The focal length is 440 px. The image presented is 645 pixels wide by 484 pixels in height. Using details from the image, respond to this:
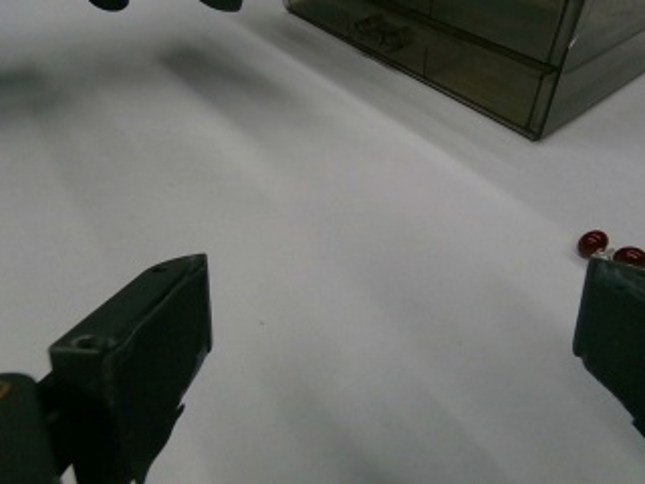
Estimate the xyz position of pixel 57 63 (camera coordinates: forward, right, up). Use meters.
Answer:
(0.326, -0.191, 0.129)

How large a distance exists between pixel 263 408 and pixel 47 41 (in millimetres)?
356

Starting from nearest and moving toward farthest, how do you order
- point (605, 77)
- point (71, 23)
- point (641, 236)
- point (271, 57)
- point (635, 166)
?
point (641, 236) < point (635, 166) < point (605, 77) < point (271, 57) < point (71, 23)

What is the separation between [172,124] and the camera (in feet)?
0.843

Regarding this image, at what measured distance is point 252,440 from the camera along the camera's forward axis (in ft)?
0.445

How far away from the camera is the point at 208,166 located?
0.227 meters

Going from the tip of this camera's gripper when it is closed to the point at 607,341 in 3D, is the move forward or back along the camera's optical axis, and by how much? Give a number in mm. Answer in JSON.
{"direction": "back", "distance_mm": 39}

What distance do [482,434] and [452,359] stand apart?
2.5 centimetres

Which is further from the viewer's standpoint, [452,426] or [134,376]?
[452,426]

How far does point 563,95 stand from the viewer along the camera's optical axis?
196 mm

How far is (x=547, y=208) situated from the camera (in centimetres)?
18.2

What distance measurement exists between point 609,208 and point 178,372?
0.598 feet

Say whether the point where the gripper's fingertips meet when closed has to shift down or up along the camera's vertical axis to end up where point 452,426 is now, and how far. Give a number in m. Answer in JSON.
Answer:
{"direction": "down", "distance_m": 0.050}

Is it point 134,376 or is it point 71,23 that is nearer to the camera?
point 134,376

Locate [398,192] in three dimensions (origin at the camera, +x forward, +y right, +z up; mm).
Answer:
(198, 35, 23)

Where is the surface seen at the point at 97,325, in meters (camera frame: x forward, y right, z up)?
(0.066, -0.033, -0.012)

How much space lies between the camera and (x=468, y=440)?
127 millimetres

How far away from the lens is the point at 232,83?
0.280 m

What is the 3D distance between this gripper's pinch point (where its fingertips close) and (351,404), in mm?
53

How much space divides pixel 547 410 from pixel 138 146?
230mm

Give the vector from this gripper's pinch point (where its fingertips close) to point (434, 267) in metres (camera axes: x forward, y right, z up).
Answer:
(0.058, 0.028, -0.003)

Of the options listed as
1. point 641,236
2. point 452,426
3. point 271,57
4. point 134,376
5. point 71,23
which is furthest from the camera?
point 71,23

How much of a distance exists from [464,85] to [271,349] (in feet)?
0.559

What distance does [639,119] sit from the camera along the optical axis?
216 mm

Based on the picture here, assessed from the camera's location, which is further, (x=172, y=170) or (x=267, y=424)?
(x=172, y=170)

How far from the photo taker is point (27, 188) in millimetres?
231

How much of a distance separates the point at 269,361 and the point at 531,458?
0.086m
